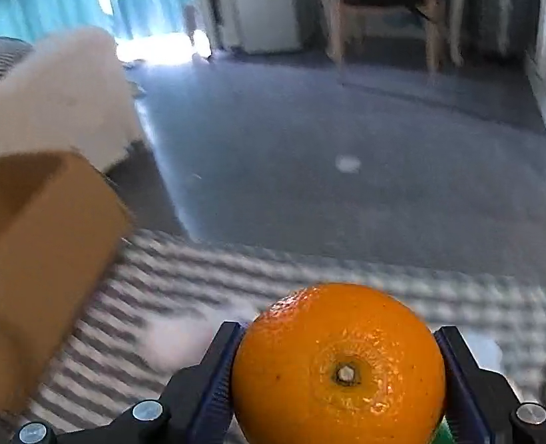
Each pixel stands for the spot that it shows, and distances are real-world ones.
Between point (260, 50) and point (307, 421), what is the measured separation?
264.5cm

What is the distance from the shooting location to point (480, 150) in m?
1.316

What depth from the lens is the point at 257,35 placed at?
2.399m

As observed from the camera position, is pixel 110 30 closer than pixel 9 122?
No

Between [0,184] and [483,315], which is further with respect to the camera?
[0,184]

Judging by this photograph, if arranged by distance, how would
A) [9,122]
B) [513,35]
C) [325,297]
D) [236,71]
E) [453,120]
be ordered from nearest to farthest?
[325,297]
[9,122]
[453,120]
[513,35]
[236,71]

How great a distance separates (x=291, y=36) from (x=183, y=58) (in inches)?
35.80

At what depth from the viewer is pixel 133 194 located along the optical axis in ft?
5.022

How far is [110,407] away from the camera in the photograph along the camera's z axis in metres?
0.301

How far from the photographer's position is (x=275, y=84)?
2.043 m

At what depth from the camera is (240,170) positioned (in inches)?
58.62

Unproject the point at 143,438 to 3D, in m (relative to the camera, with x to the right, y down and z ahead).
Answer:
(-0.026, 0.040, 0.067)

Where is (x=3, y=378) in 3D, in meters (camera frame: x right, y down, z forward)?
(-0.242, 0.132, 0.285)

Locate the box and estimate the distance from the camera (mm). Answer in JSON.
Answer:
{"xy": [54, 212], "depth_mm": 374}

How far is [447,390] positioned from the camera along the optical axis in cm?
8.6

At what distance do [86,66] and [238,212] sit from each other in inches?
31.04

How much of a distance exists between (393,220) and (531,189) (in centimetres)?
48.1

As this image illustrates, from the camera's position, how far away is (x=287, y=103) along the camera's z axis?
184.3 centimetres
